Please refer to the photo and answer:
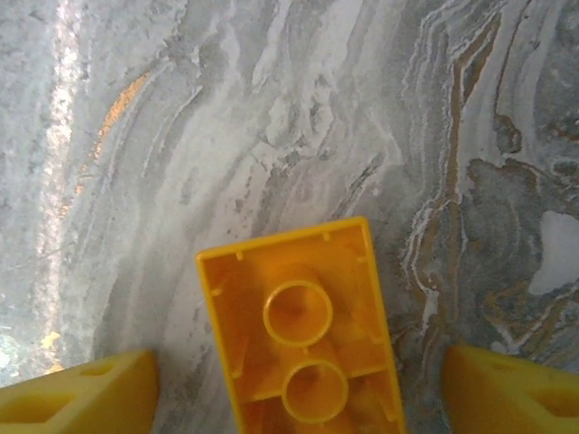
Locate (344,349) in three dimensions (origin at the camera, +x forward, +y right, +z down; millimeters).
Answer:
(83, 12, 28)

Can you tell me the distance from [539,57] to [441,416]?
0.09 metres

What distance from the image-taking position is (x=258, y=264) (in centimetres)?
7.9

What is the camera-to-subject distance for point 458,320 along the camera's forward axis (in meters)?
0.10

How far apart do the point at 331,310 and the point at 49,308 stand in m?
0.07

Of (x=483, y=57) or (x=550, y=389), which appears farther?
(x=483, y=57)

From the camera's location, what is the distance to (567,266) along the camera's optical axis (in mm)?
99

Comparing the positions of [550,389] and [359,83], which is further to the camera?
[359,83]

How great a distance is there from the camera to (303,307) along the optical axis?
79mm

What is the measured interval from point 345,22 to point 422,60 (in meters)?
0.02

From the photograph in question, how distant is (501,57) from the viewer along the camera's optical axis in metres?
0.09

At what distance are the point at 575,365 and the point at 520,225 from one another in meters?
0.04

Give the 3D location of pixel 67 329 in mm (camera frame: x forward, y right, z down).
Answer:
(93, -52, 26)

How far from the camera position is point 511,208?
97 millimetres

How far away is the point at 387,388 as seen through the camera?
0.252ft

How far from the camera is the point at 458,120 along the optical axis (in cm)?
9.4

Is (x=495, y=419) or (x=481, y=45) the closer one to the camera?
(x=495, y=419)

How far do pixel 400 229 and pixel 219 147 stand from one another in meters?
0.05

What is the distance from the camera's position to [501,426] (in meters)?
0.07

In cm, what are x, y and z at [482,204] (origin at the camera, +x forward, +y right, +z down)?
(9.6, 4.7, -0.3)

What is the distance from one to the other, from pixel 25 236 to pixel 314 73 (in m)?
0.08
